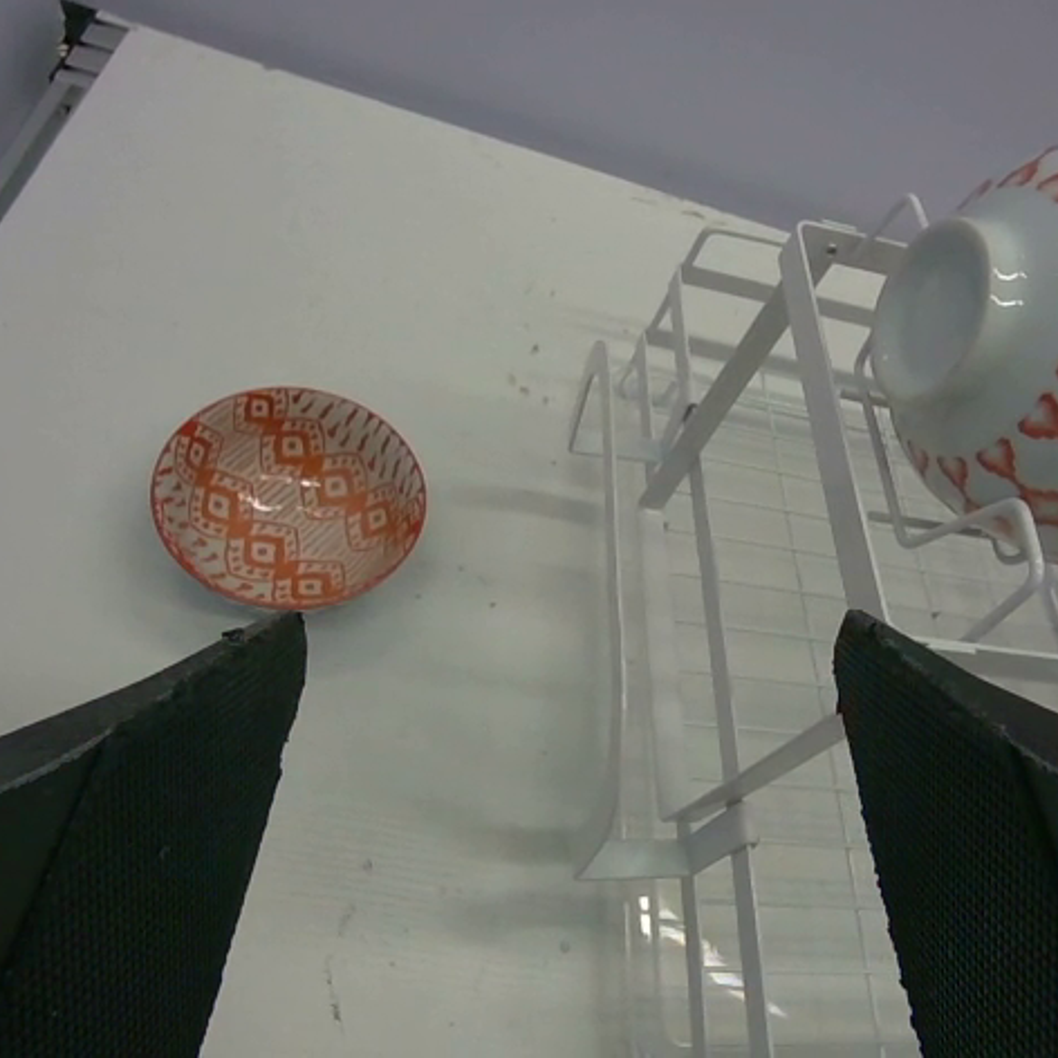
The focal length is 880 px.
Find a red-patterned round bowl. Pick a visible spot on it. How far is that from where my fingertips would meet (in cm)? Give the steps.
Where the fingertips would meet: at (560, 671), depth ≈ 14.8 cm
Red-patterned round bowl: at (288, 492), depth ≈ 43.7 cm
Forward = object depth − fingertip depth = 43.7 − 14.8 = 28.9 cm
Right of the fingertips ≈ -15.3 cm
Down from the fingertips ≈ -4.2 cm
Straight-line distance = √(forward² + right² + down²) = √(28.9² + (-15.3)² + (-4.2)²) = 33.0 cm
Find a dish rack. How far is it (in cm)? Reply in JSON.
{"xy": [765, 503], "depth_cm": 55.2}
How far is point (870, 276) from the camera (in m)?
0.71
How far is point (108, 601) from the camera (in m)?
0.39
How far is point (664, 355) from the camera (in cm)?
59.3
